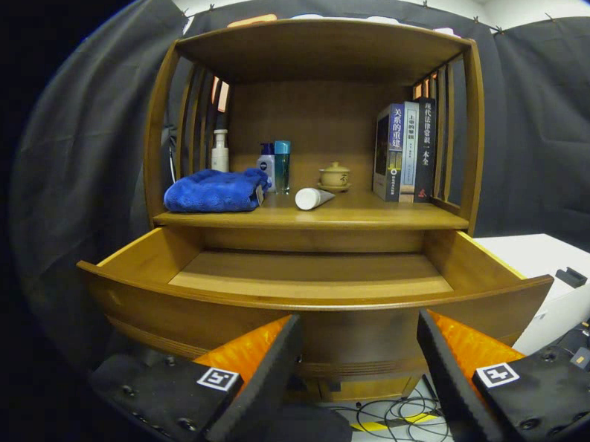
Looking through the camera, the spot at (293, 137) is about 65 cm away.
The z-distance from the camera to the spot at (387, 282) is 37 cm.
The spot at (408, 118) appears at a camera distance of 42 cm.
